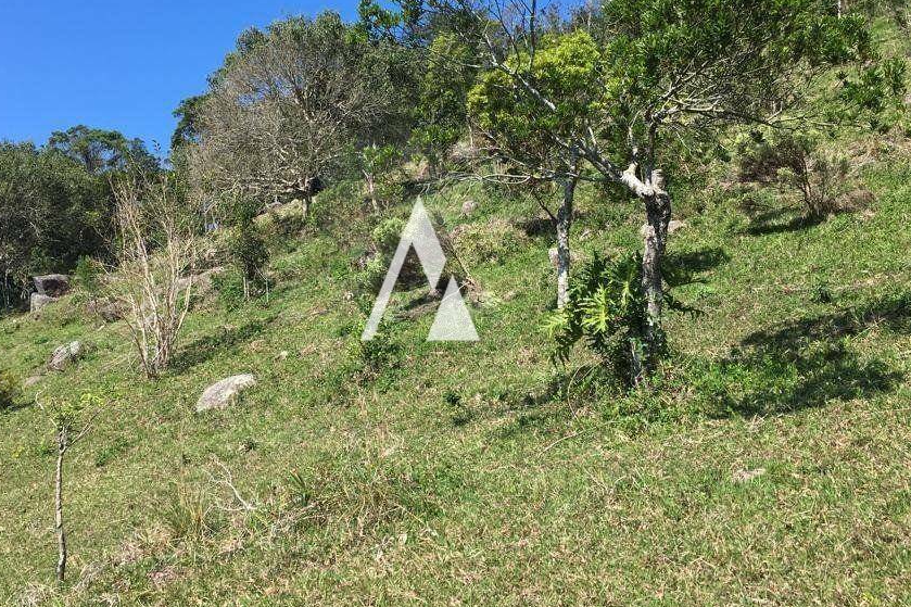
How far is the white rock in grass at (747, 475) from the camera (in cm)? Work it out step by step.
Edges: (732, 477), (765, 472)
Real span ≈ 33.6 cm
Span in pixels = √((765 − 732)² + (477 − 472)²) = 33 px
Focal length ≈ 600 px
Depth = focal length × real span ÷ span in pixels = 600 × 33.6 ÷ 33 = 610.9 cm
